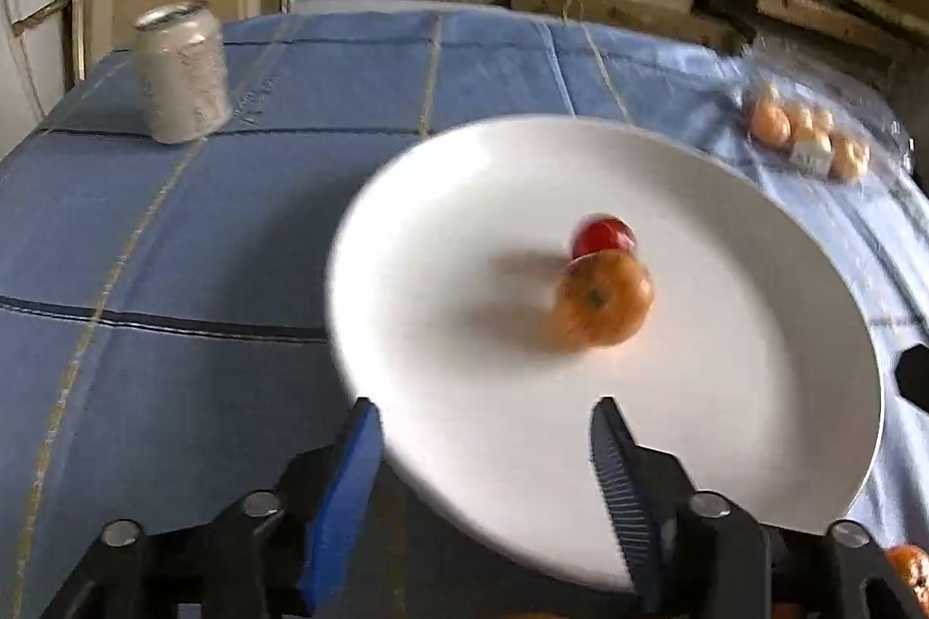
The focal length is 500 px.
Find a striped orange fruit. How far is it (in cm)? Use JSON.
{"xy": [599, 303], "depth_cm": 18.5}
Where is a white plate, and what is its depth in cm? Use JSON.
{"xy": [770, 461], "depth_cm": 17.6}
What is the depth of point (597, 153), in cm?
28.3
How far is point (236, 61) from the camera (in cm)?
37.3
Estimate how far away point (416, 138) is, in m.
0.314
